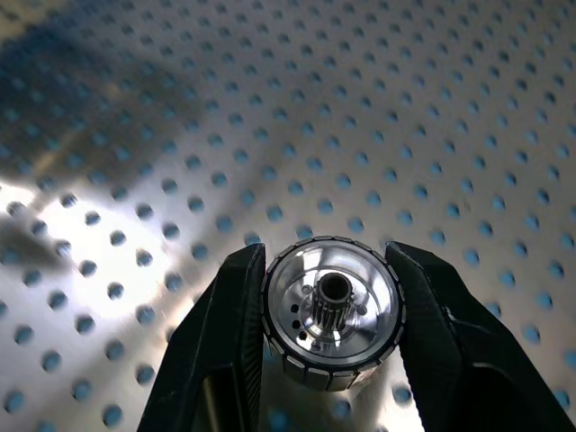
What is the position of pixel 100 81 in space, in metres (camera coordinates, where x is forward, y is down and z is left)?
(0.181, -0.070, 0.095)

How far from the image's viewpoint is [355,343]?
0.082m

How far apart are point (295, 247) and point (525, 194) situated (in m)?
0.125

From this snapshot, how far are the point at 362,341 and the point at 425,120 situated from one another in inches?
5.20

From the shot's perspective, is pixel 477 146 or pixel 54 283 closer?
pixel 54 283

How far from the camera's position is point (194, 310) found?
0.235ft

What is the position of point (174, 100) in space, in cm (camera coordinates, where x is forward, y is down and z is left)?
(17.7, -5.8, 5.5)

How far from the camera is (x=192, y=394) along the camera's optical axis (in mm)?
55

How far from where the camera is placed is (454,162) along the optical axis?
16.5cm

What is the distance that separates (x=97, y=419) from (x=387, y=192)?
13.9 centimetres

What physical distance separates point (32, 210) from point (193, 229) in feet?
0.229

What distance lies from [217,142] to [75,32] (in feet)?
0.371

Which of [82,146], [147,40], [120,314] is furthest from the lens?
[147,40]

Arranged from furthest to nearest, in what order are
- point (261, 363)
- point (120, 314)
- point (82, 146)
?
point (82, 146) > point (120, 314) > point (261, 363)

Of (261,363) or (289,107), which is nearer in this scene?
(261,363)

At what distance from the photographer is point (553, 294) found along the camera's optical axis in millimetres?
139

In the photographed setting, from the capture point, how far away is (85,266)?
0.138m

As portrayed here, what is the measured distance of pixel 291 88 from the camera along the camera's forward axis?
18.2cm

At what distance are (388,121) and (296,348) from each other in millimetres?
131

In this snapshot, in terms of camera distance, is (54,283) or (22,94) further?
(22,94)

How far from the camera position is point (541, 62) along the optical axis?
0.195 m

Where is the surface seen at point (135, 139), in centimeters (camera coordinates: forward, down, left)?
(16.6, -3.6, 7.0)

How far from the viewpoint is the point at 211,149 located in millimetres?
164
